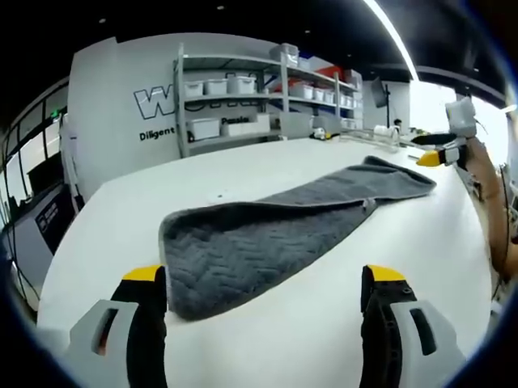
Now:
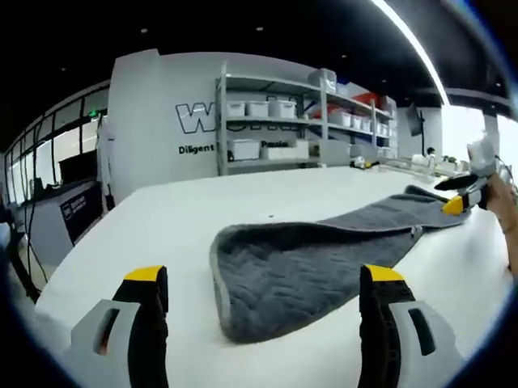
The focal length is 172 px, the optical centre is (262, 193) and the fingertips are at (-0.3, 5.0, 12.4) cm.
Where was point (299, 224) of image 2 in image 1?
[237, 204]
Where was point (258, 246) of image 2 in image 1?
[201, 229]
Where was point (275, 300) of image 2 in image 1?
[212, 279]
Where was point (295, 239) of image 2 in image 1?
[234, 219]
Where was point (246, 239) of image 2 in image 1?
[188, 224]
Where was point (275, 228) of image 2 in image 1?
[212, 210]
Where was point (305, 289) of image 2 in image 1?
[241, 268]
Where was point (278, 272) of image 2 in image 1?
[217, 252]
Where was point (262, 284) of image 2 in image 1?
[201, 264]
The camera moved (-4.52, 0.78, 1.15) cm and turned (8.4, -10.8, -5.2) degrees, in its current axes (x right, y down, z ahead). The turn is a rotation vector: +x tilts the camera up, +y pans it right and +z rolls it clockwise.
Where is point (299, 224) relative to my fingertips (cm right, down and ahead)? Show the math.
In image 1: (237, 204)
Lens distortion: small
Without the rotation = (237, 204) rotated by (-8.4, 10.8, 5.2) degrees = (267, 229)
Parallax in x = 267 - 299 = -32 px
Pixels from centre = 267 - 262 = 5 px
Depth = (focal length * move right - pixels from centre * move ahead) / parallax = (172 * (-4.52) - 5 * 1.15) / (-32) = (-777.44 - 5.75) / (-32) = -783.19 / (-32) = 24.5 cm
Right of the camera = (x - centre x) * depth / focal length = (299 - 262) * 24.5 / 172 = 5.3 cm
Down from the camera = (y - centre y) * depth / focal length = (224 - 193) * 24.5 / 172 = 4.4 cm
From the fingertips = (right, down, depth) - fingertips = (5.3, 4.4, 24.5) - (-0.3, 5.0, 12.4) = (5.6, -0.6, 12.1) cm
Is that point where the fingertips would close? no
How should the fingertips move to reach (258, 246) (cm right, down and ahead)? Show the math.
In image 1: (201, 229)
Lens distortion: too large to triangulate
Estimated depth ≈ 22.4 cm
Right of the camera ≈ -0.5 cm
Down from the camera ≈ 7.2 cm
From the fingertips = (right, down, depth) - fingertips = (-0.5, 7.2, 22.4) - (-0.3, 5.0, 12.4) = (-0.2, 2.2, 10.0) cm
Is that point where the fingertips would close? no
